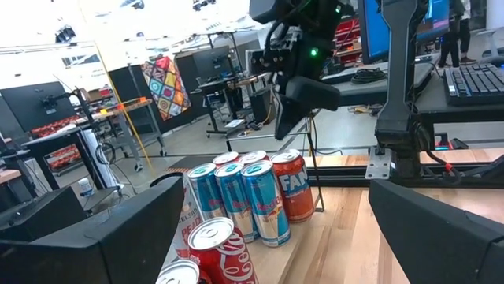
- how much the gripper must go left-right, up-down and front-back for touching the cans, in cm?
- left: 1.4cm; down: 15.8cm; forward: 25.1cm
